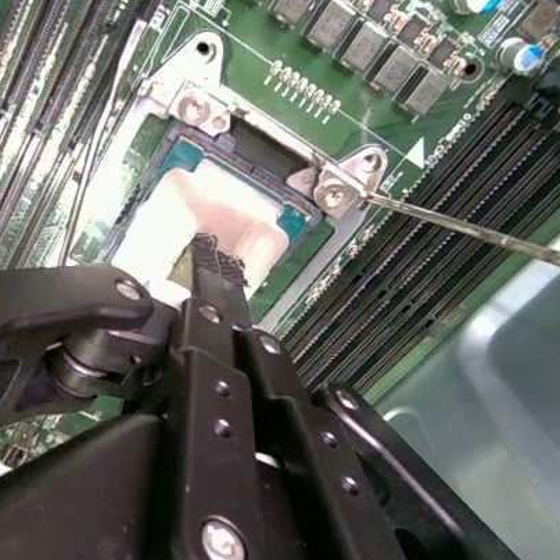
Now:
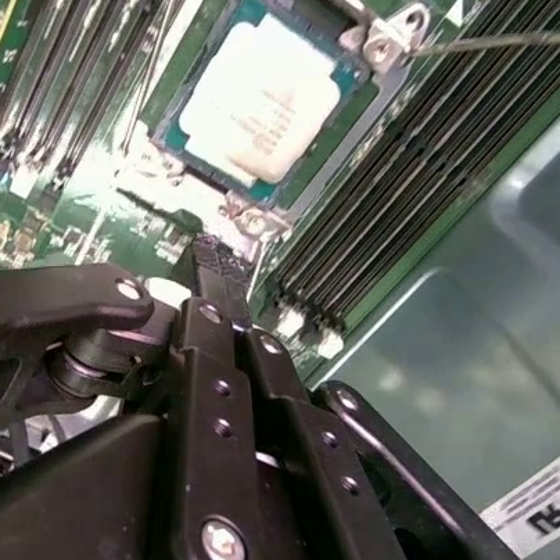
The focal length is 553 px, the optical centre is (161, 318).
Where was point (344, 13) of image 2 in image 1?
[292, 152]
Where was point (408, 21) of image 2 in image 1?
[365, 160]
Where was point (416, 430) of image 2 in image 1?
out of view
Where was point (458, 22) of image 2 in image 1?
[419, 164]
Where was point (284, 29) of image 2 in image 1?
[224, 174]
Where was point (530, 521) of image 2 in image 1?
out of view
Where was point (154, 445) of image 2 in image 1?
on the gripper
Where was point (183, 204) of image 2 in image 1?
hidden
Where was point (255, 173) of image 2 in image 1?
hidden
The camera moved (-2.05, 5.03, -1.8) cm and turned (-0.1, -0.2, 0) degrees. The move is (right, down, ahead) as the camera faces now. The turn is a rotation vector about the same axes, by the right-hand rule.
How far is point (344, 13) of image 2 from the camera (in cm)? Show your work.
In image 1: (292, 152)
Lens distortion: small
Without the rotation = (292, 152) rotated by (0.1, 0.2, 0) degrees = (294, 151)
Shift in y = 151 - 13 = 138 px
Pixels from centre = 151 - 318 = -167 px
Depth = (focal length * move down - pixels from centre * move ahead) / shift = (553 * 5.03 - (-167) * (-1.8)) / 138 = (2781.59 - 300.6) / 138 = 2480.99 / 138 = 18.0 cm
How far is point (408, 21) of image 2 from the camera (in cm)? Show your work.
In image 1: (365, 160)
Lens distortion: small
Without the rotation = (365, 160) rotated by (0.1, 0.2, 0) degrees = (367, 159)
Shift in y = 159 - 21 = 138 px
Pixels from centre = 159 - 318 = -159 px
Depth = (focal length * move down - pixels from centre * move ahead) / shift = (553 * 5.03 - (-159) * (-1.8)) / 138 = (2781.59 - 286.2) / 138 = 2495.39 / 138 = 18.1 cm
